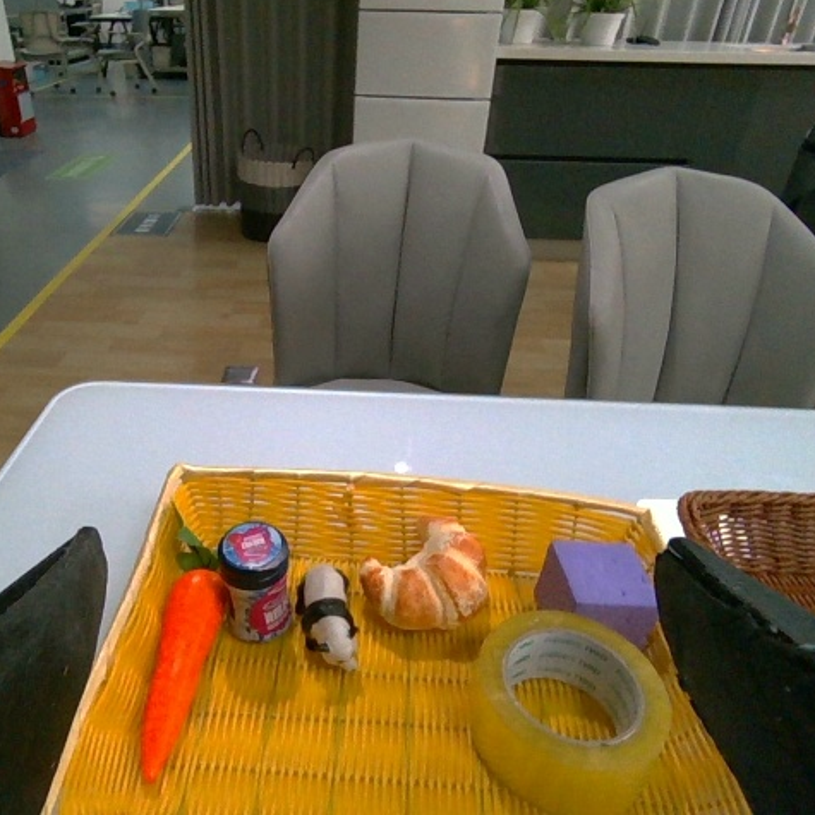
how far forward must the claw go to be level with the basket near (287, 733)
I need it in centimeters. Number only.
19.5
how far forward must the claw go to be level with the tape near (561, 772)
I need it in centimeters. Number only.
14.5
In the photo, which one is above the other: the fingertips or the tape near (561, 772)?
the fingertips
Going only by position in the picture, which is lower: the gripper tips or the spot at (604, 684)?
the spot at (604, 684)
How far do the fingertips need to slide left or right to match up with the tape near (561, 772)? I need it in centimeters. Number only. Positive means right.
+12.8
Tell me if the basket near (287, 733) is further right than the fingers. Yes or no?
no
